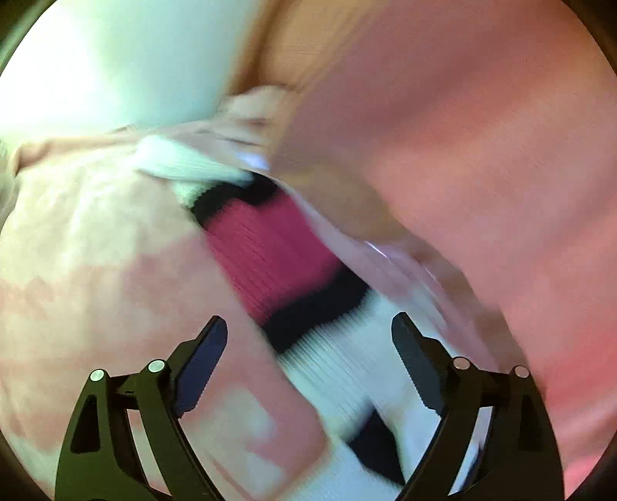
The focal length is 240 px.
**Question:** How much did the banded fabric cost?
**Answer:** Can't tell from the photo.

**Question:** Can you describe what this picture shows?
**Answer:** A blurry close-up from a gripper's camera shows two black gripper fingers in front of a strip of fabric with magenta, black and white bands, with pink and cream cloth-like surfaces around it.

**Question:** How far is the point at column 269, row 246 from where the picture was taken, in centimetres? Round it. Leave out the unit.
**Answer:** 23

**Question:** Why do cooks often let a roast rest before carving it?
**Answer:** Resting helps the meat keep more of its juices when it is cut.

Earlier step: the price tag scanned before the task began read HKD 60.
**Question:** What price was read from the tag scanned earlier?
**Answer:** The tag read HKD 60.

**Question:** how much deeper in the frame is the spot at column 243, row 170 than the spot at column 456, row 150
(in centimetres) Round it. Leave out the unit.
**Answer:** 7

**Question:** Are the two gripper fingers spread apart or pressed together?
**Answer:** Spread apart.

